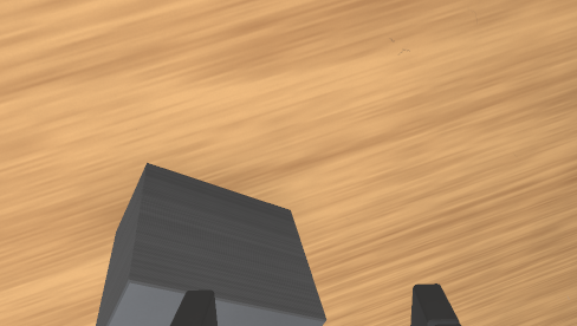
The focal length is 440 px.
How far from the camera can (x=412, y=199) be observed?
286 millimetres

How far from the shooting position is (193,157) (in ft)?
0.79

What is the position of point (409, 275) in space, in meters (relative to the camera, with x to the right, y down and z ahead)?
(0.093, 0.087, 0.324)

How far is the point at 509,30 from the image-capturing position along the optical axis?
238 mm

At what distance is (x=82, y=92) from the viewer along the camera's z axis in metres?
0.21

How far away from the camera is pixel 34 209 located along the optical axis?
24.0 cm

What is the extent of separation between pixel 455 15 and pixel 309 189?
0.13 metres

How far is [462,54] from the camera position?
0.788 ft

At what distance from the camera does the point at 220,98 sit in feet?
0.75

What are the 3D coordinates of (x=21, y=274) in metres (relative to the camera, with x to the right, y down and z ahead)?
(-0.150, 0.064, 0.259)

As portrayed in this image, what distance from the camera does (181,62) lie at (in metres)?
0.22

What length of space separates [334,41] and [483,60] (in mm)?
91
